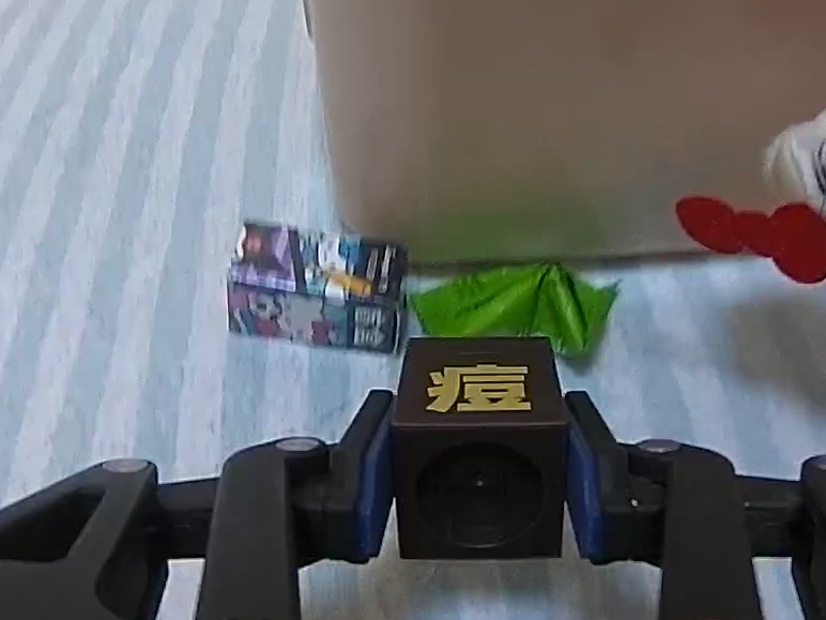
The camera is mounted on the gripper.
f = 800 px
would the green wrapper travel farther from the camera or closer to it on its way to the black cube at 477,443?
closer
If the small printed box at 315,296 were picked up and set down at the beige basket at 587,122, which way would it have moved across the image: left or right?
right
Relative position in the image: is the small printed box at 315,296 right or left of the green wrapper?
left
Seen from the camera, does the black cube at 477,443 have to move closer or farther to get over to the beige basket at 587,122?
farther
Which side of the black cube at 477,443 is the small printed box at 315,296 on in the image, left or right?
left
